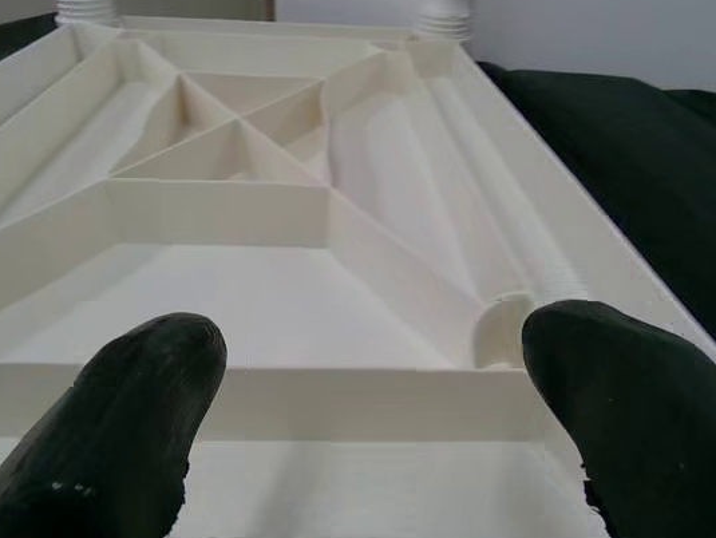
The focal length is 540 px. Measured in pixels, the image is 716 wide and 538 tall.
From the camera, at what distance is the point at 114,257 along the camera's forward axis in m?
0.210

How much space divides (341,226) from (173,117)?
0.508 feet

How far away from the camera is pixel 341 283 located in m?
0.208

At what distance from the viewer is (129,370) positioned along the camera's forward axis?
0.231 ft

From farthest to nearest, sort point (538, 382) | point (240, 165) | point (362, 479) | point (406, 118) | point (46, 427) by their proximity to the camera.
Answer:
1. point (406, 118)
2. point (240, 165)
3. point (362, 479)
4. point (538, 382)
5. point (46, 427)

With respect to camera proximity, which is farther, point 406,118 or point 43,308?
point 406,118

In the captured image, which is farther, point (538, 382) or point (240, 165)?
point (240, 165)

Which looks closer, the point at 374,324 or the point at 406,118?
the point at 374,324

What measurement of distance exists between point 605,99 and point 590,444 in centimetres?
38.0

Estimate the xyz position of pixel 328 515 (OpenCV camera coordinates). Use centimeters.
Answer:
(-0.7, 6.2, 13.4)

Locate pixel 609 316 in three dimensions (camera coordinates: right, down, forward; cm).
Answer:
(3.9, 0.7, 8.5)

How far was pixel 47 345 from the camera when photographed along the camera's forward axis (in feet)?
0.557

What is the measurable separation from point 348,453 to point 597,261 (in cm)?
10.7

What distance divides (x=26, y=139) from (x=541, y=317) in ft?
0.844

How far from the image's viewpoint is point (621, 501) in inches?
2.88

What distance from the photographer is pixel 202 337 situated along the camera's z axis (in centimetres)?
8.9

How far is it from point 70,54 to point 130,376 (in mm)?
392

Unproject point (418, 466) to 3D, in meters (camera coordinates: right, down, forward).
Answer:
(0.016, 0.054, 0.148)

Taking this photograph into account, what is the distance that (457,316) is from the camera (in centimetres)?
17.0

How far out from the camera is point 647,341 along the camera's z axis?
7.6 cm

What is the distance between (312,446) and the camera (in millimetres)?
150

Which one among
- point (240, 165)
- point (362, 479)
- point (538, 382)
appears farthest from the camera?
point (240, 165)

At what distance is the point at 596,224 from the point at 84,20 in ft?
1.340
